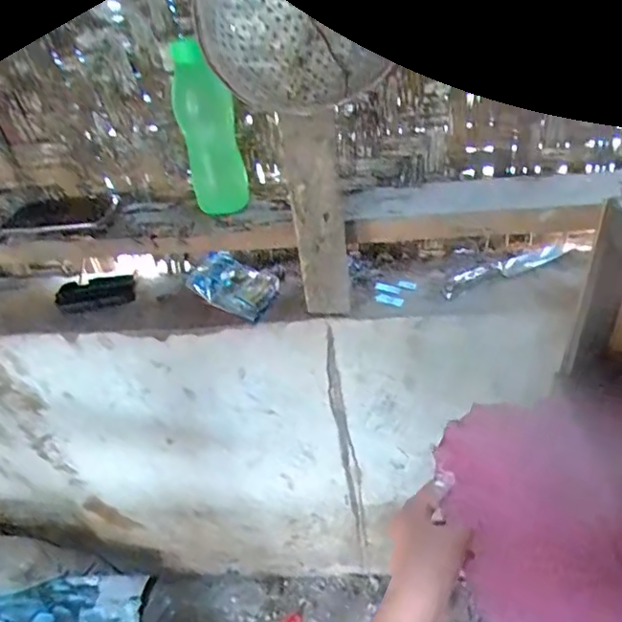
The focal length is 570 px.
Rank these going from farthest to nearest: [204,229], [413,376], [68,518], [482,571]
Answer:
[68,518], [413,376], [204,229], [482,571]

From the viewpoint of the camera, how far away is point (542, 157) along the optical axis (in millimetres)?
760

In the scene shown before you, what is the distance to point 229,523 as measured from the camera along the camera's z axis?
113.6 centimetres

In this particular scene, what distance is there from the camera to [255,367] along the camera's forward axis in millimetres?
834

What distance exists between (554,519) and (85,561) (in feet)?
3.269

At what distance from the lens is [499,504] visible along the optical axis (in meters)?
0.540

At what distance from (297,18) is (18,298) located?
73.8 cm

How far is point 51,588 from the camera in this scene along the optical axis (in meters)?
1.144

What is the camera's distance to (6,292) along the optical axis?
95.3 cm

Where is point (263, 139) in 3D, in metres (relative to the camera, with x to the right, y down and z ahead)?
(-0.061, -0.222, 0.740)

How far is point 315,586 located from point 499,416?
788mm

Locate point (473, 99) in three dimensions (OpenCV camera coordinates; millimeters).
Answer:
(204, -266, 721)

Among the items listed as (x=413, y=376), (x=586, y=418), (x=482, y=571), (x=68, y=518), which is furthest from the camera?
(x=68, y=518)

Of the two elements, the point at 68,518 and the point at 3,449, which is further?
the point at 68,518

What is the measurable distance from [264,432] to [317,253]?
1.217 ft

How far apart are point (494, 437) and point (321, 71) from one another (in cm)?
40.5

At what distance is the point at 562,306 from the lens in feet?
2.452

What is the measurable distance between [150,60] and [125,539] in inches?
37.71

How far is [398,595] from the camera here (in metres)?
0.415

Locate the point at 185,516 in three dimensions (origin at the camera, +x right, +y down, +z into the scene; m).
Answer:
(-0.246, 0.401, 1.121)

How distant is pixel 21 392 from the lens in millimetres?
862

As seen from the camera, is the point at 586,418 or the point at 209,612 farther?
the point at 209,612

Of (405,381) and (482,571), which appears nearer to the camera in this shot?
(482,571)
